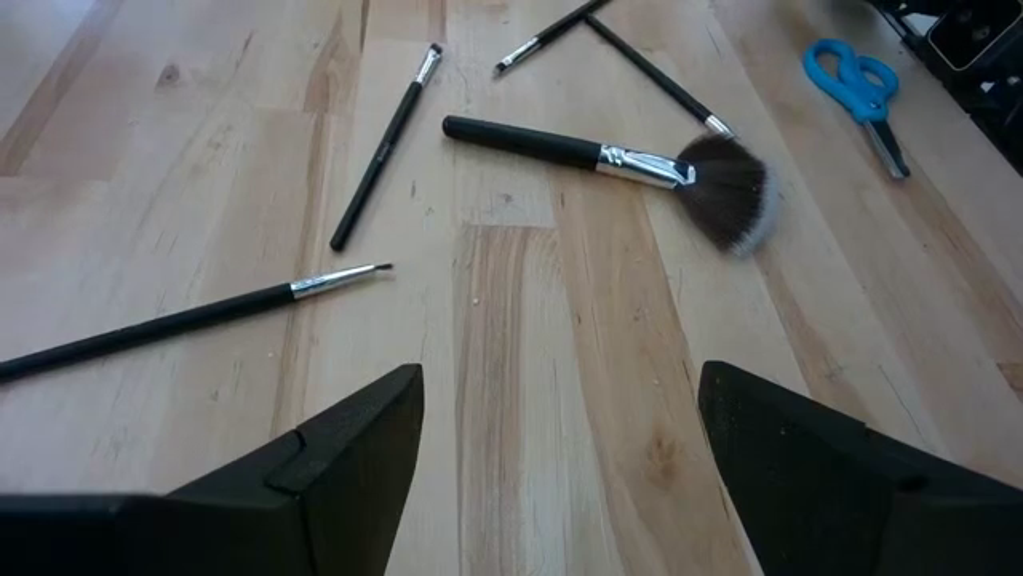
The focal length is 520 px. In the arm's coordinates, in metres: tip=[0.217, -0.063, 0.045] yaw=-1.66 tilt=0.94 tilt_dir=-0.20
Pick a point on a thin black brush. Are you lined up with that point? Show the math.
Thin black brush: pixel (432, 61)
Where the gripper would land, going straight down: (520, 462)
Gap right in the image ≈ -0.043 m
Gap up in the image ≈ 0.194 m
Image right, in the arm's axes = (cos(yaw), sin(yaw)) = (cos(-1.66), sin(-1.66)) = (-0.089, -0.996)
Image up, in the arm's axes = (-sin(yaw), cos(yaw)) = (0.996, -0.089)
Move = gap right × image right + gap up × image up = -0.043 × (-0.089, -0.996) + 0.194 × (0.996, -0.089) = (0.197, 0.026) m
Target = tip + move = (0.217, -0.063) + (0.197, 0.026) = (0.414, -0.037) m
Distance to move = √(0.197² + 0.026²) = 0.199 m
Lined up (within 0.02 m)? 0.199 ≥ 0.02, so no
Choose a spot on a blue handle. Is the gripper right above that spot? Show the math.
Blue handle: pixel (860, 95)
Where the gripper would land, going straight down: (520, 462)
Gap right in the image ≈ 0.197 m
Gap up in the image ≈ 0.211 m
Image right, in the arm's axes = (cos(yaw), sin(yaw)) = (cos(-1.66), sin(-1.66)) = (-0.089, -0.996)
Image up, in the arm's axes = (-sin(yaw), cos(yaw)) = (0.996, -0.089)
Move = gap right × image right + gap up × image up = 0.197 × (-0.089, -0.996) + 0.211 × (0.996, -0.089) = (0.193, -0.215) m
Target = tip + move = (0.217, -0.063) + (0.193, -0.215) = (0.410, -0.278) m
Distance to move = √(0.193² + (-0.215)²) = 0.289 m
Lined up (within 0.02 m)? 0.289 ≥ 0.02, so no
